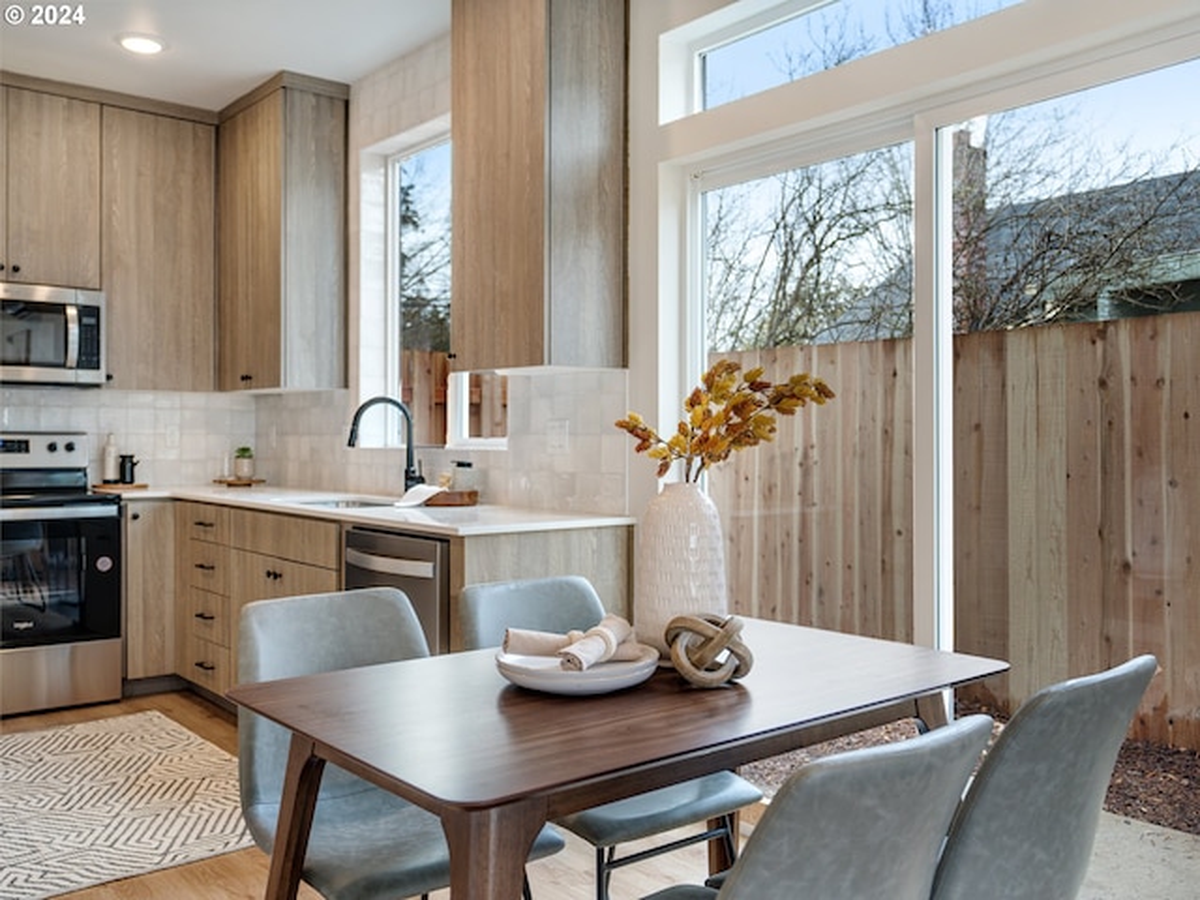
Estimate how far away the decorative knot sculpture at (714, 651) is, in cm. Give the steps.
Endpoints: (666, 653), (752, 653)
Actual size ≈ 13.6 cm
Size in the image = 752 − 666 = 86 px
Focal length ≈ 1050 px
Distance from the camera = focal length × actual size / size in the image = 1050 × 13.6 / 86 = 166.0 cm
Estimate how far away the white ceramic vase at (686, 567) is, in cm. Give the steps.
Endpoints: (666, 484), (666, 652)
Actual size ≈ 28.2 cm
Size in the image = 652 − 484 = 168 px
Distance from the camera = focal length × actual size / size in the image = 1050 × 28.2 / 168 = 176.2 cm
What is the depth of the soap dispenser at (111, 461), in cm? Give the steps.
Endpoints: (110, 432), (110, 484)
Actual size ≈ 25.4 cm
Size in the image = 484 − 432 = 52 px
Distance from the camera = focal length × actual size / size in the image = 1050 × 25.4 / 52 = 512.9 cm
